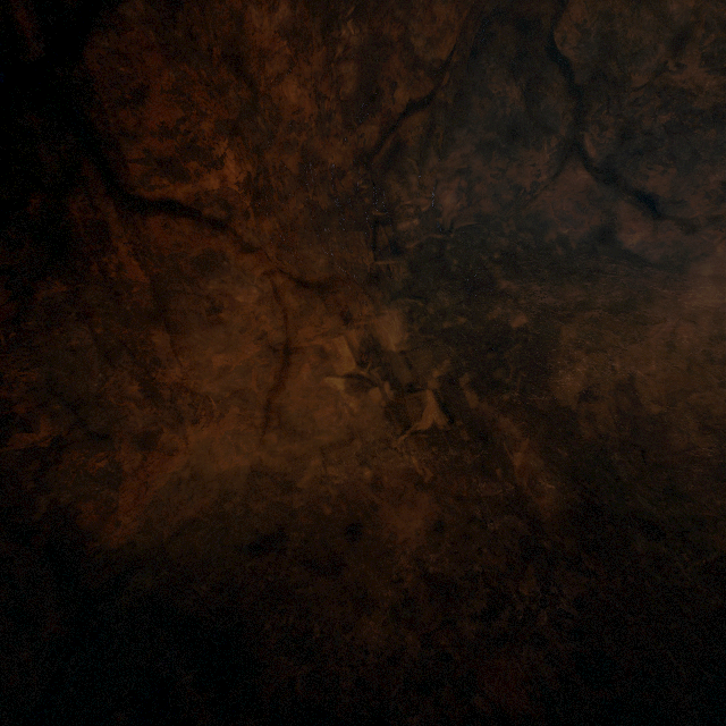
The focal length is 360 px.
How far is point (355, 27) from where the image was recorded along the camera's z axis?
122 inches

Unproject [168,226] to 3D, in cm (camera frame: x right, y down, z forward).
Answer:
(-116, -81, 216)

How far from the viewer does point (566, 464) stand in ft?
8.77

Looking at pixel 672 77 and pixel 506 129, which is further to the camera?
pixel 506 129

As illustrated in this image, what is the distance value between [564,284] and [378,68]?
3.39 m

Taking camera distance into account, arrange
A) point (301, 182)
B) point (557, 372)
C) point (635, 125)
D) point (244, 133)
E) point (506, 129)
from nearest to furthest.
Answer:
point (244, 133) < point (301, 182) < point (557, 372) < point (635, 125) < point (506, 129)

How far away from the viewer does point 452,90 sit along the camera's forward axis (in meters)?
4.83

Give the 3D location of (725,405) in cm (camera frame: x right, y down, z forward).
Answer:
(308, 36, 308)

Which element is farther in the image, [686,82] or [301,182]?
[686,82]

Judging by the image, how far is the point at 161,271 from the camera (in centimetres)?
225

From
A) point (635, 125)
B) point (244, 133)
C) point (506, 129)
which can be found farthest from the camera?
point (506, 129)

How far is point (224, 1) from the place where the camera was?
84.2 inches

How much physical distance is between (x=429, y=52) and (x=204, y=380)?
13.4 ft

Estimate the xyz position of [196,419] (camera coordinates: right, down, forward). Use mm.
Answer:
(-1167, 394, 2549)

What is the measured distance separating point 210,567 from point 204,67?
2925 millimetres

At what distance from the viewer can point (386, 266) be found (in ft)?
14.9

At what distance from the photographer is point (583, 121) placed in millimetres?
5375

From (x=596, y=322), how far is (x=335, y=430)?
130 inches

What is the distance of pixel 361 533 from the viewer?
2.41 meters

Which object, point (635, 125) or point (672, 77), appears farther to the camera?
point (635, 125)

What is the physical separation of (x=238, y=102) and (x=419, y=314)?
2.81 m

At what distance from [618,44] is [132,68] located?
5.91m

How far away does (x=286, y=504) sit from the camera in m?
2.59
